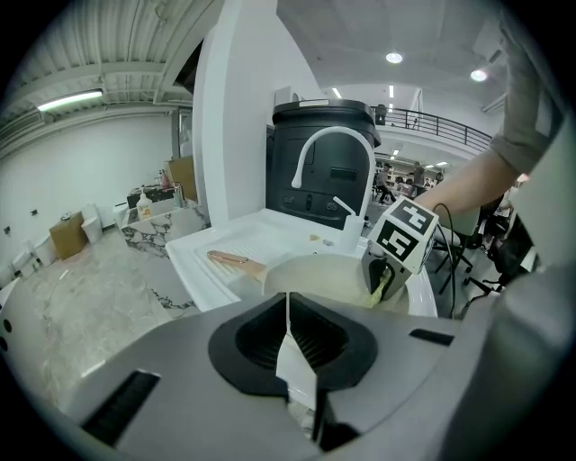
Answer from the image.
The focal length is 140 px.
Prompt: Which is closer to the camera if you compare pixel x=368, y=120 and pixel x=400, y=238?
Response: pixel x=400, y=238

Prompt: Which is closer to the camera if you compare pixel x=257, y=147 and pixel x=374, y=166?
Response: pixel x=374, y=166

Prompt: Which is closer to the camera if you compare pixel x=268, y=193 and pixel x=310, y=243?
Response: pixel x=310, y=243

